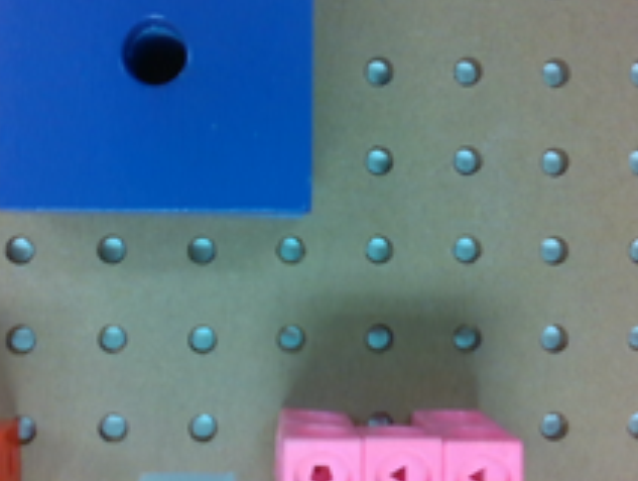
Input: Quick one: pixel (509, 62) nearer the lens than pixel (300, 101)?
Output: No
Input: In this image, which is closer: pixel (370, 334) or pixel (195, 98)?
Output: pixel (195, 98)
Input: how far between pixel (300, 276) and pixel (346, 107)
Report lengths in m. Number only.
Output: 0.050
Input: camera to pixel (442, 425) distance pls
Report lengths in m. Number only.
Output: 0.251
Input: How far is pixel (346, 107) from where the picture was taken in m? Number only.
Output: 0.266
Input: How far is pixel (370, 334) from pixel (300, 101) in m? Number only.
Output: 0.074
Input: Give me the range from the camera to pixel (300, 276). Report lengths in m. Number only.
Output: 0.265
